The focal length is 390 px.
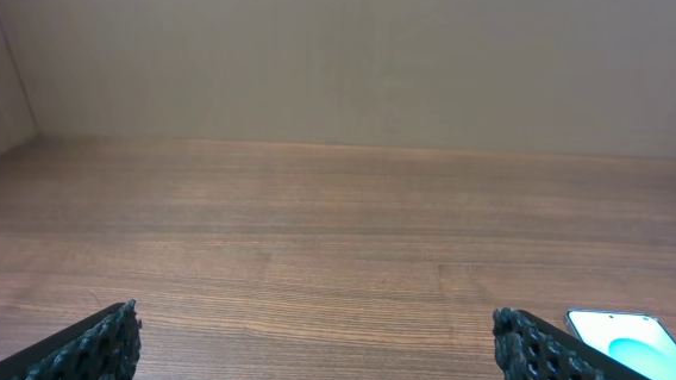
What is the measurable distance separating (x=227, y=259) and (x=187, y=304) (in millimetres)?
64

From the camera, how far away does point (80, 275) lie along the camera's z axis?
352mm

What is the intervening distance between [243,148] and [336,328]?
15.13 inches

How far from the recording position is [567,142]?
2.014 ft

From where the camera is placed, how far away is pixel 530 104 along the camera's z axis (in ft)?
1.925

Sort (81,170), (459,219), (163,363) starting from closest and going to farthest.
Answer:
(163,363) → (459,219) → (81,170)

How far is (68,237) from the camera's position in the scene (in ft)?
1.321

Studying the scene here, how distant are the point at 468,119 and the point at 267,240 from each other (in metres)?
0.376

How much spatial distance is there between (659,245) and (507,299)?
8.28 inches

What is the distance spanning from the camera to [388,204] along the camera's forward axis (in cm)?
47.8

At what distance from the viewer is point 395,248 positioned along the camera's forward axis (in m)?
0.403

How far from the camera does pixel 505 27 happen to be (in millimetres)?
536

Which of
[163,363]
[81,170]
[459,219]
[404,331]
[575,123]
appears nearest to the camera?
[163,363]

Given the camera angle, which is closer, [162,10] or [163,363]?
[163,363]

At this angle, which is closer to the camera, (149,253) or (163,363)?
(163,363)

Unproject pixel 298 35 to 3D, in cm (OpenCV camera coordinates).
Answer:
(-5.8, -22.4, 55.5)

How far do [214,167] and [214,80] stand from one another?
0.144 meters

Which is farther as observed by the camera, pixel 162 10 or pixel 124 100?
pixel 124 100

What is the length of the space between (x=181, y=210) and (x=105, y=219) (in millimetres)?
85

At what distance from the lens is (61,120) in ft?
2.101

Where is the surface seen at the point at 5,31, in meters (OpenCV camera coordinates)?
(-0.513, -0.244, 0.572)

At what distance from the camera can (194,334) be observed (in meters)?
0.300

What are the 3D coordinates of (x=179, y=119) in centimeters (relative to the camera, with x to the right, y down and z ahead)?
(-26.4, -11.6, 63.0)
